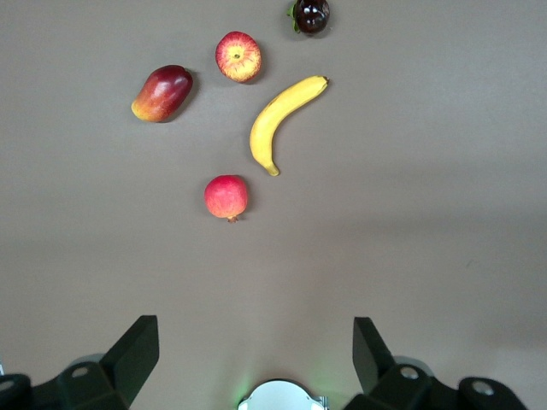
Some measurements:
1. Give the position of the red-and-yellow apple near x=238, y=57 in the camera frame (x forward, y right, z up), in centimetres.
(52.6, -6.1, 24.1)
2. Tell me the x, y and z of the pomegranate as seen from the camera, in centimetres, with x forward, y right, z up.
(57.4, -8.8, 2.5)
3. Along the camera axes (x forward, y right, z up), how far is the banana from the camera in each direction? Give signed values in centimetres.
(55.4, 4.2, 19.3)
